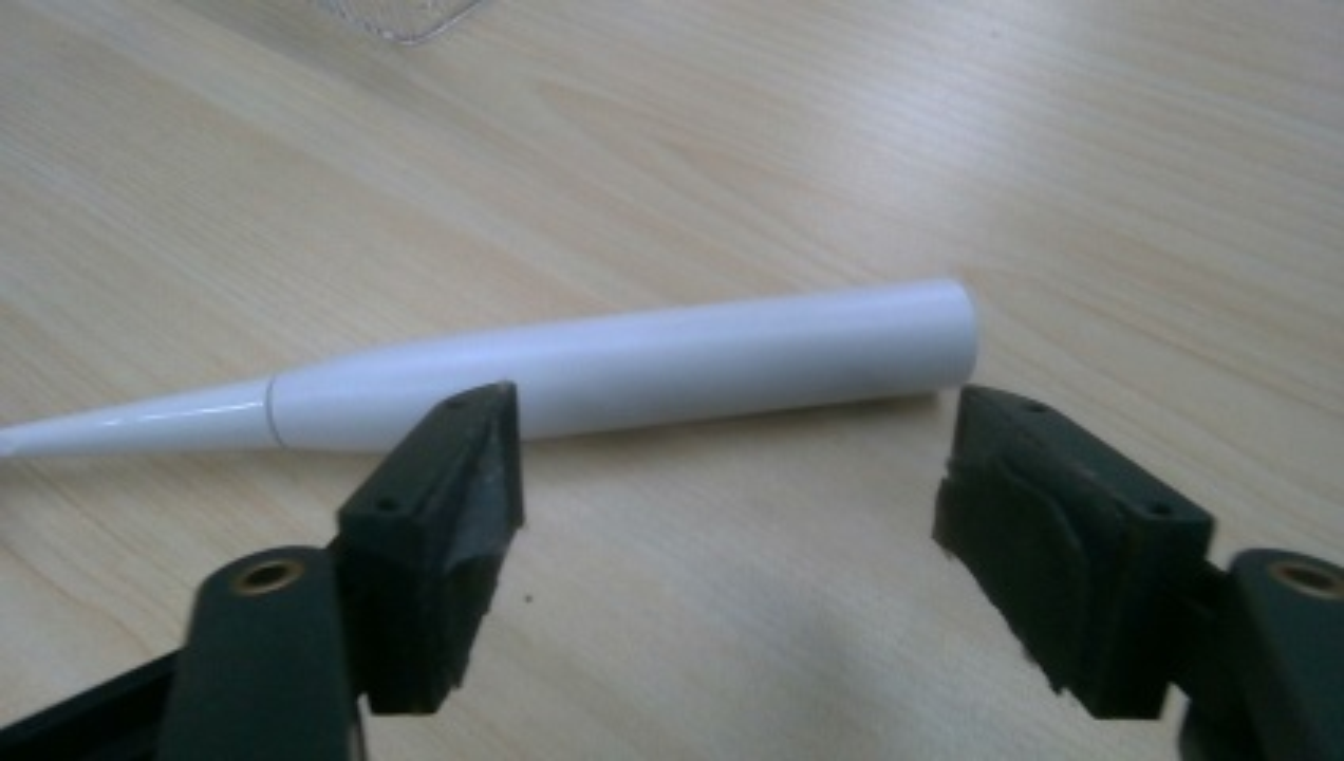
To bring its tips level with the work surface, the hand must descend 4.5 centimetres.
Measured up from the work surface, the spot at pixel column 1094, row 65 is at 0.0 centimetres.
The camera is 14.4 centimetres above the work surface.
